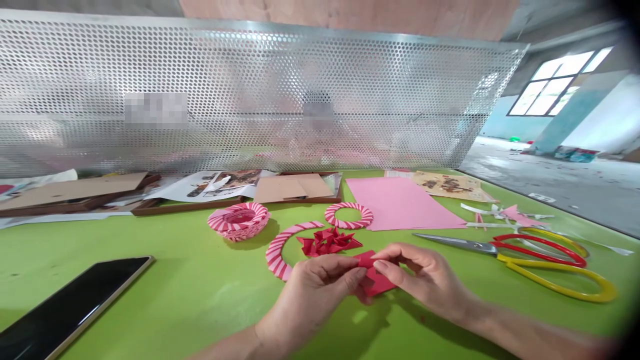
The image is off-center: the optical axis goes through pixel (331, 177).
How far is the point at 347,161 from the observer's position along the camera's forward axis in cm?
78.4

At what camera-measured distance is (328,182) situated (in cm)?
50.4

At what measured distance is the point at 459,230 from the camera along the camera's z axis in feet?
1.05

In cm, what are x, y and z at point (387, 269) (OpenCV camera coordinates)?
(5.8, 12.7, 16.4)

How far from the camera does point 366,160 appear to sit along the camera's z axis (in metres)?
0.79

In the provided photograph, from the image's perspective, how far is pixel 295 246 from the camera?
0.28m

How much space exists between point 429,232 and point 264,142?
1057 millimetres

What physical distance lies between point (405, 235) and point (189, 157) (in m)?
0.94

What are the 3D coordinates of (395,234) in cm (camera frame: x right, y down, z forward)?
(12.2, 14.6, 30.9)

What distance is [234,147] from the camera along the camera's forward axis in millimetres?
927

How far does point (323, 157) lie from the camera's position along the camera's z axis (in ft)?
2.62

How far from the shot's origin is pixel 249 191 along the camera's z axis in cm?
43.9

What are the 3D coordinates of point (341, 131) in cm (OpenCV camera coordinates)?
(6.2, -41.5, 105.3)

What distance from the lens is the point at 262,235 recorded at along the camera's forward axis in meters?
0.31

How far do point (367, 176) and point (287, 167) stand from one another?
335 millimetres

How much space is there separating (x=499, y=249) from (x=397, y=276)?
24.0 cm

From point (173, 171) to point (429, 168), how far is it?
3.430ft

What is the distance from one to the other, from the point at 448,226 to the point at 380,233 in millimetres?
148
